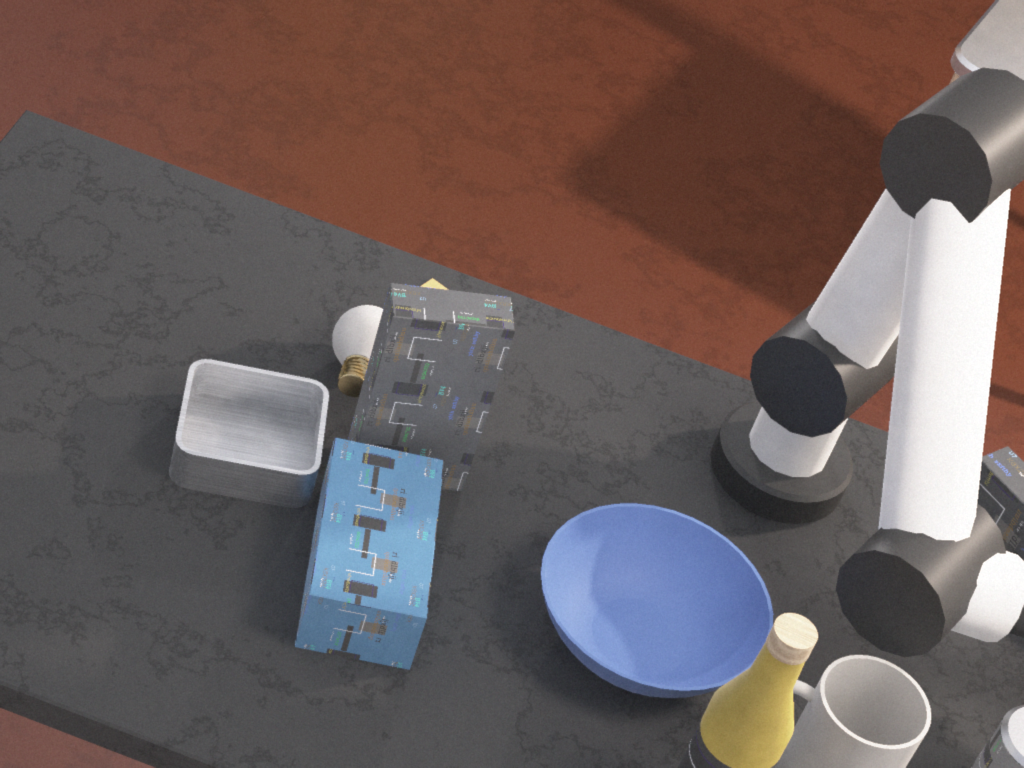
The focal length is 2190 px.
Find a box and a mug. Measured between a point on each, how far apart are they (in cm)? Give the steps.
Box: pixel (434, 375), depth ≈ 168.2 cm
Mug: pixel (865, 711), depth ≈ 164.6 cm
Offset in the image plane ≈ 41.3 cm
Depth offset = 168.2 − 164.6 = 3.6 cm
Total distance = √(offset in the image plane² + depth offset²) = √(41.3² + 3.6²) = 41.5 cm
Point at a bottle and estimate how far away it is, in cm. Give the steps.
Location: (755, 704)
Edge pixels: (724, 684), (793, 718)
Size in pixels = √((793 − 724)² + (718 − 684)²) = 77 px
True size ≈ 5.1 cm
Depth = focal length × true size ÷ size in pixels = 2190 × 5.1 ÷ 77 = 145.1 cm
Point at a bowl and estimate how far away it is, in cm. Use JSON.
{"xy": [654, 600], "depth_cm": 173.7}
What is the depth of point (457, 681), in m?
1.637
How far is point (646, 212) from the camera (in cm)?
338.8
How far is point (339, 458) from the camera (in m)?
1.685
